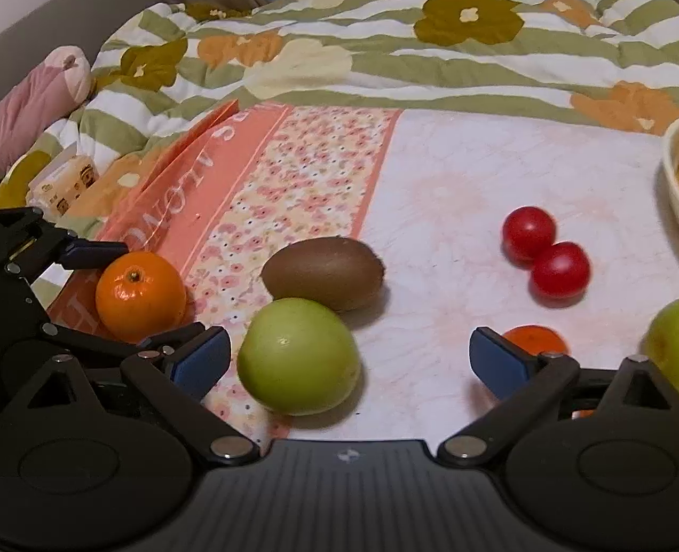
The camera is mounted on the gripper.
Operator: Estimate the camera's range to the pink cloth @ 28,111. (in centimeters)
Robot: The camera is 65.9 cm from the pink cloth @ 28,111.
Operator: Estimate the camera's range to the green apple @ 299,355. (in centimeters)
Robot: The camera is 16.2 cm from the green apple @ 299,355.
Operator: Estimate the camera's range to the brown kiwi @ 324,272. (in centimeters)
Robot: The camera is 19.2 cm from the brown kiwi @ 324,272.
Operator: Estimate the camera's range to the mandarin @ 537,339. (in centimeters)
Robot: The camera is 15.5 cm from the mandarin @ 537,339.
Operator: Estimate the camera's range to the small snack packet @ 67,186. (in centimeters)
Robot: The camera is 60.9 cm from the small snack packet @ 67,186.
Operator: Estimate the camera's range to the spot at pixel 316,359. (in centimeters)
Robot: The camera is 16.4 cm from the spot at pixel 316,359.
